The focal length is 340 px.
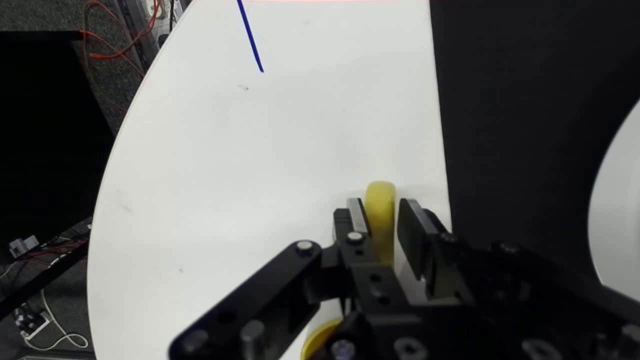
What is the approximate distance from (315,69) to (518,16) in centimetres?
11.2

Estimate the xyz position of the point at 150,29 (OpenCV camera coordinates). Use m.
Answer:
(-0.467, -0.427, 0.972)

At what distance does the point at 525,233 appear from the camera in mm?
224

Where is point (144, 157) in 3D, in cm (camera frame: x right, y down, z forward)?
(-13.1, -1.7, 26.4)

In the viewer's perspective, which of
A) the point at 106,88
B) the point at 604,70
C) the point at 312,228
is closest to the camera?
the point at 604,70

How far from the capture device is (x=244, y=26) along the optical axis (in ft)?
0.686

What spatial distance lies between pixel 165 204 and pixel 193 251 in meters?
0.047

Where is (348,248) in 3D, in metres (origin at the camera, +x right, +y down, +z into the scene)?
(0.012, 0.024, 0.120)

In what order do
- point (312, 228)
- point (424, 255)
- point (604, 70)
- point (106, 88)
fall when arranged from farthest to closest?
point (106, 88)
point (312, 228)
point (604, 70)
point (424, 255)

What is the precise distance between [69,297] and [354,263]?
6.112ft

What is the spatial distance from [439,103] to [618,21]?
0.090 m

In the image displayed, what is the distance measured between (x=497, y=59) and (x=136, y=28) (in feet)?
3.483

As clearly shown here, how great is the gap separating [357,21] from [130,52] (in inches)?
40.27

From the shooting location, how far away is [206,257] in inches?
11.57

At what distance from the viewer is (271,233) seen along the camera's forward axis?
269 mm

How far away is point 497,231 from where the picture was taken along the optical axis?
0.748 feet

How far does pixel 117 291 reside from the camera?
13.30 inches

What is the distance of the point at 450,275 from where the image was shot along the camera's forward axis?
4.11 inches

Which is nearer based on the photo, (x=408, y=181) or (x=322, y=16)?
(x=322, y=16)

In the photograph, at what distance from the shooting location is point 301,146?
233 mm

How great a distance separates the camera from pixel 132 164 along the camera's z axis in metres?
0.269

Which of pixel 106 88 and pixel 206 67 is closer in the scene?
pixel 206 67

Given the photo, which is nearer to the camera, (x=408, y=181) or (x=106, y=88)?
(x=408, y=181)
